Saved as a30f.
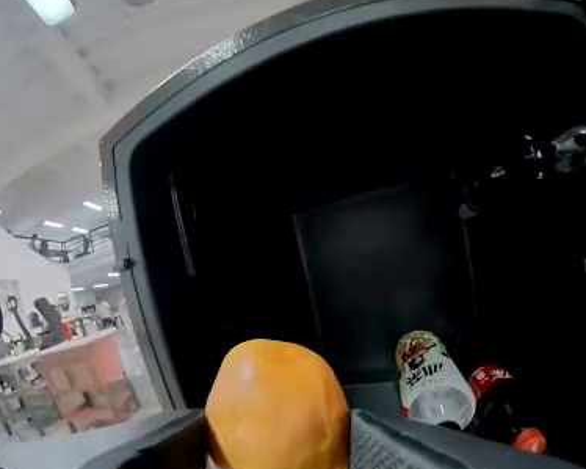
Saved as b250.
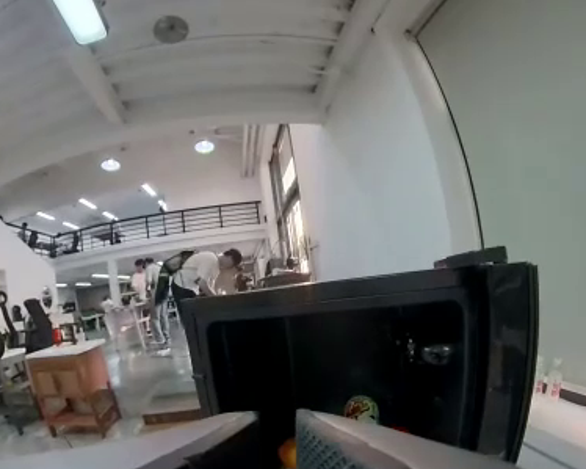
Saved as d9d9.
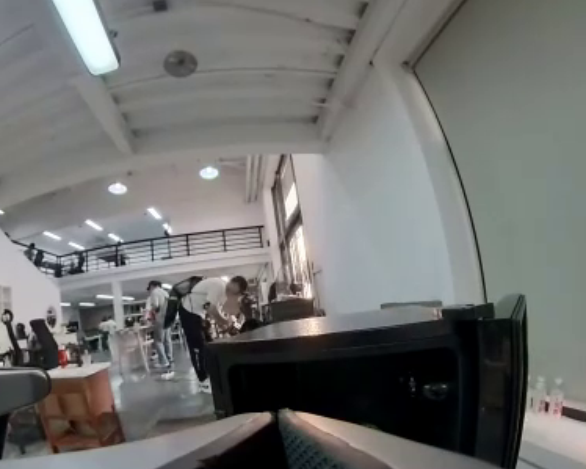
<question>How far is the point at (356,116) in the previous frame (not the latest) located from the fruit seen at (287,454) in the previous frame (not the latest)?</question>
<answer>About 2223 millimeters</answer>
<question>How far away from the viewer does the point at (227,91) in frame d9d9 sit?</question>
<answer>About 2041 millimeters</answer>
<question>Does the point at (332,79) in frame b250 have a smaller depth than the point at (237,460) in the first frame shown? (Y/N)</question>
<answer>N</answer>
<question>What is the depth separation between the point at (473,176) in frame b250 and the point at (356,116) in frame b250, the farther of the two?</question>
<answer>About 760 millimeters</answer>
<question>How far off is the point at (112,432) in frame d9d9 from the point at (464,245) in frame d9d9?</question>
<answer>About 3025 millimeters</answer>
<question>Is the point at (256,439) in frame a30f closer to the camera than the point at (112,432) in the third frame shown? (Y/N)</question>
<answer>Y</answer>
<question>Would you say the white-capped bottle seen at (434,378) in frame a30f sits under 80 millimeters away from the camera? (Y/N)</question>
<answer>N</answer>
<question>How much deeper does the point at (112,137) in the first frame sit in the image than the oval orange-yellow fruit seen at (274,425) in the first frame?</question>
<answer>About 98 millimeters</answer>
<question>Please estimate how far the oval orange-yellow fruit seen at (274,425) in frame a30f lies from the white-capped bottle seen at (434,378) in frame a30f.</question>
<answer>About 197 millimeters</answer>
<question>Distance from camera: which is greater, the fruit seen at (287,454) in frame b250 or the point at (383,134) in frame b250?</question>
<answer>The point at (383,134) in frame b250</answer>
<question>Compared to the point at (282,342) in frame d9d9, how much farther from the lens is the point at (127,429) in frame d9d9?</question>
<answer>About 1172 millimeters</answer>
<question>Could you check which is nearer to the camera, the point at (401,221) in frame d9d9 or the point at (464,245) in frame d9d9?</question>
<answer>The point at (464,245) in frame d9d9</answer>
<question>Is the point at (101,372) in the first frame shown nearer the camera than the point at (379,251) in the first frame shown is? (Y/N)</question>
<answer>N</answer>
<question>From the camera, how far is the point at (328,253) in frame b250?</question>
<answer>About 2867 millimeters</answer>
